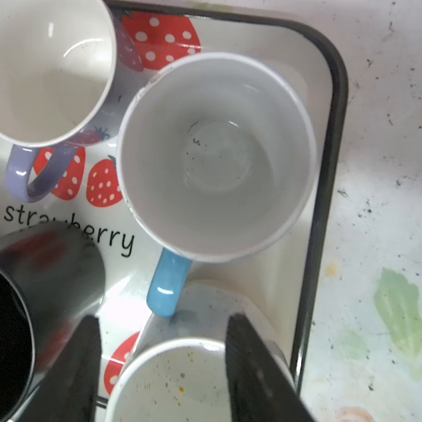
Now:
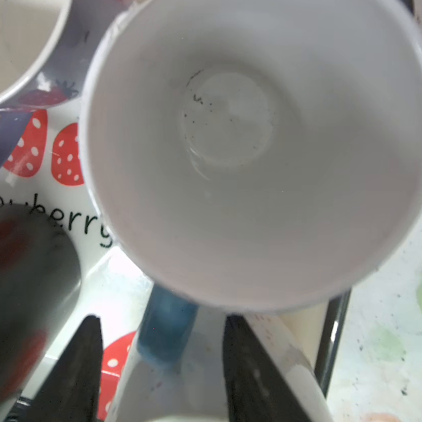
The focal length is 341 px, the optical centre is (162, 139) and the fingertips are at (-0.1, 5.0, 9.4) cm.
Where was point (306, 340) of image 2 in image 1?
[284, 334]
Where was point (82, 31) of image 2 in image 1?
[116, 94]
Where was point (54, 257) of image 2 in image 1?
[84, 264]
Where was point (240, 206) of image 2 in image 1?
[223, 213]
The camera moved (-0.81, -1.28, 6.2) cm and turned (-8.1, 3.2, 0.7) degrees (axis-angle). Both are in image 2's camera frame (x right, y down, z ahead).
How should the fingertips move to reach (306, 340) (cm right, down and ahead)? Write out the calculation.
In image 1: (284, 334)
Lens distortion: small
Without the rotation = (284, 334) rotated by (8.1, -3.2, -0.7) degrees = (258, 270)
Parallax in y = 270 - 340 = -70 px
Pixels from centre = 270 - 139 = 131 px
Depth = (focal length · move down - pixels from centre · move ahead) / parallax = (341 · (-1.28) - 131 · 6.2) / (-70) = (-436.48 - 812.2) / (-70) = -1248.68 / (-70) = 17.8 cm
Right of the camera ≈ 7.6 cm
Down from the camera ≈ 9.7 cm
From the fingertips = (right, down, depth) - fingertips = (7.6, 9.7, 17.8) - (-0.1, 5.0, 9.4) = (7.7, 4.7, 8.4) cm
If I closed now, would that point be between the fingertips? no
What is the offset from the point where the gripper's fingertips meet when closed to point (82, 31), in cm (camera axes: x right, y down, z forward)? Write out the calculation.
In image 1: (116, 94)
Lens distortion: small
Without the rotation = (116, 94) rotated by (8.1, -3.2, -0.7) degrees = (94, 44)
Parallax in y = 44 - 31 = 13 px
Pixels from centre = 44 - 139 = -95 px
Depth = (focal length · move down - pixels from centre · move ahead) / parallax = (341 · (-1.28) - (-95) · 6.2) / 13 = (-436.48 - (-589)) / 13 = 152.52 / 13 = 11.7 cm
Right of the camera ≈ -2.8 cm
Down from the camera ≈ -3.5 cm
From the fingertips = (right, down, depth) - fingertips = (-2.8, -3.5, 11.7) - (-0.1, 5.0, 9.4) = (-2.7, -8.5, 2.3) cm
If I closed now, would that point be between the fingertips? no
